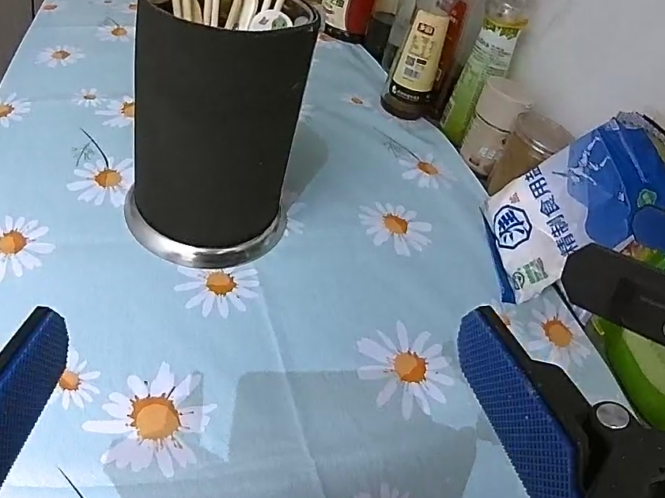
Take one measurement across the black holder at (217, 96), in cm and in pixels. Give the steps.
True size: about 9.6 cm
Edges: (137, 116), (293, 137)
Apparent size = sqrt((293 - 137)^2 + (137 - 116)^2) = 157 px
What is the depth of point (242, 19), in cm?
31.0
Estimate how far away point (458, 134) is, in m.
0.490
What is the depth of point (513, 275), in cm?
34.3
